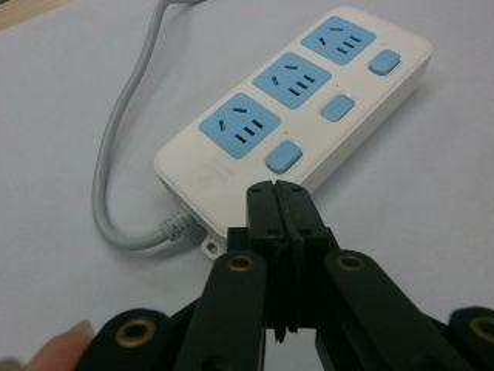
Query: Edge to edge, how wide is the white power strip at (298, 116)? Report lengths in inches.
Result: 3.0 inches
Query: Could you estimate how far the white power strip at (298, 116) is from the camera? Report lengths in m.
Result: 0.180 metres
